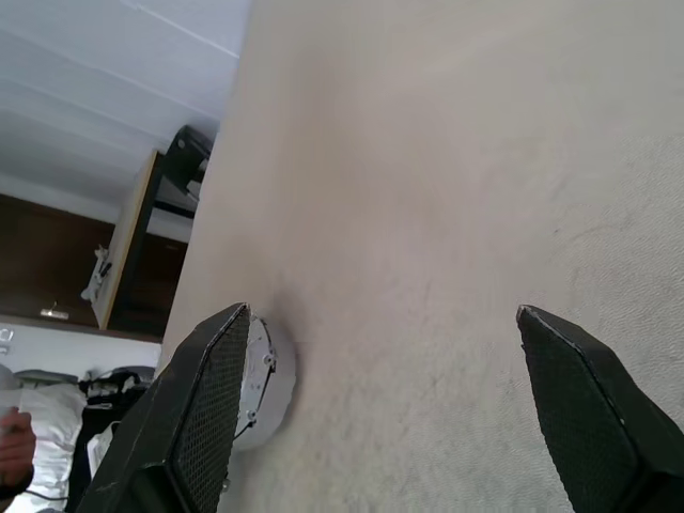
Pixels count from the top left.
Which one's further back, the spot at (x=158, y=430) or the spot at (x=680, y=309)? spot at (x=680, y=309)
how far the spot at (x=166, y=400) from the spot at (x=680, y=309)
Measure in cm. 13.7
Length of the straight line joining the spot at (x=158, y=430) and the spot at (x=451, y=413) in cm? 13.7
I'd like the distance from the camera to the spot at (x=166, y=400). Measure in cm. 6.9
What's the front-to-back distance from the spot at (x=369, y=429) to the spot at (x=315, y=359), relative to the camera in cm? 5.1
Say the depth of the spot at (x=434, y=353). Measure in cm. 18.8
